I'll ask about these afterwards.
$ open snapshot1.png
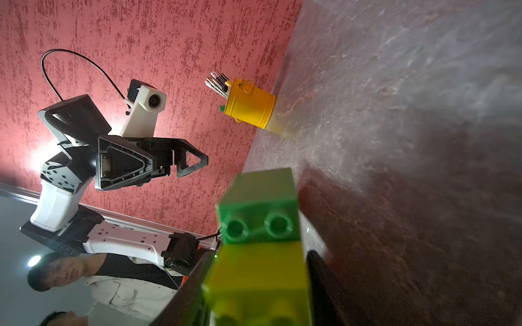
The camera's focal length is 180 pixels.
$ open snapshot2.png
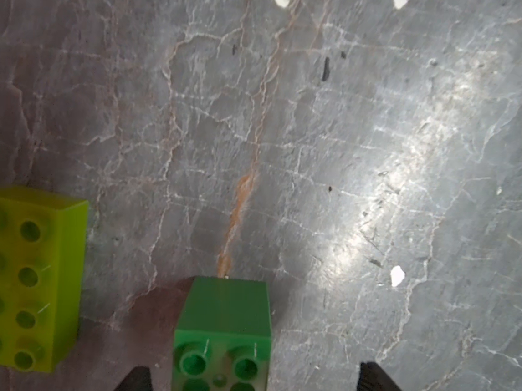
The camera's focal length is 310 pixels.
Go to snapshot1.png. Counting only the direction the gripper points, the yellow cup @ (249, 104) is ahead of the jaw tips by 0.403 m.
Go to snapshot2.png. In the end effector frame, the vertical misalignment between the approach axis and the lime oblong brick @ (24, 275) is 0.018 m up.
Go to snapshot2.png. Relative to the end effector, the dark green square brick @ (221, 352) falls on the left.
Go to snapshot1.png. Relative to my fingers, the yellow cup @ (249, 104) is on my left.
